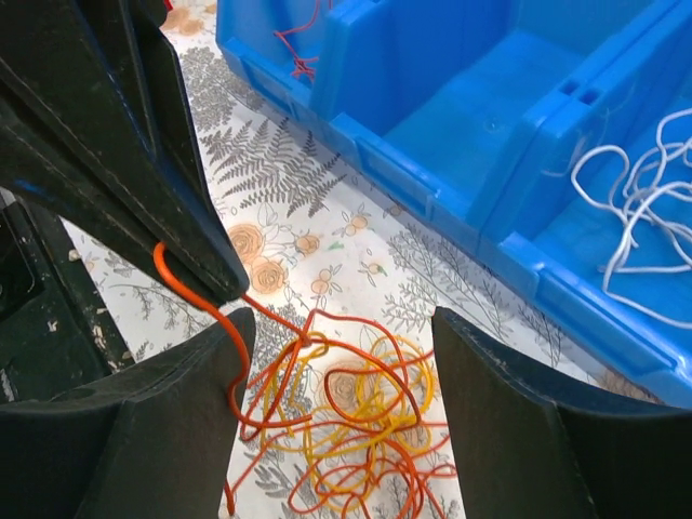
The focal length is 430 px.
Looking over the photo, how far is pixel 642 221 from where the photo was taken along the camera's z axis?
287 mm

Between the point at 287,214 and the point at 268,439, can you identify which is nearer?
the point at 268,439

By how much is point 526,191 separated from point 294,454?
0.205 m

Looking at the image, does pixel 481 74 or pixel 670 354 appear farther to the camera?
pixel 481 74

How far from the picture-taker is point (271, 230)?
34.5cm

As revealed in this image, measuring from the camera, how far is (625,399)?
7.2cm

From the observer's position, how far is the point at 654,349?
0.204 metres

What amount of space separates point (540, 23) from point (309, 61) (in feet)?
0.705

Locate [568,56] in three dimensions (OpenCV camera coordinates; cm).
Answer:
(19.5, -18.2, 36.9)

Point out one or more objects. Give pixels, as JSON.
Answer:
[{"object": "dark red cable", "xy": [297, 62]}]

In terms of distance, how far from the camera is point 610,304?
216 mm

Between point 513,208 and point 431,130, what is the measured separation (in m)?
0.155

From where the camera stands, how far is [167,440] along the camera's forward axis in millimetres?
78

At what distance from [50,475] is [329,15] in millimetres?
295

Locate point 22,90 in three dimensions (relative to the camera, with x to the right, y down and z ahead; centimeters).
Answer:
(-5.8, -3.1, 7.5)

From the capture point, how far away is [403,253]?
0.314 metres

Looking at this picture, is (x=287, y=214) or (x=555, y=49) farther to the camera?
(x=555, y=49)

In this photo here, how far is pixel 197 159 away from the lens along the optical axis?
0.115 meters
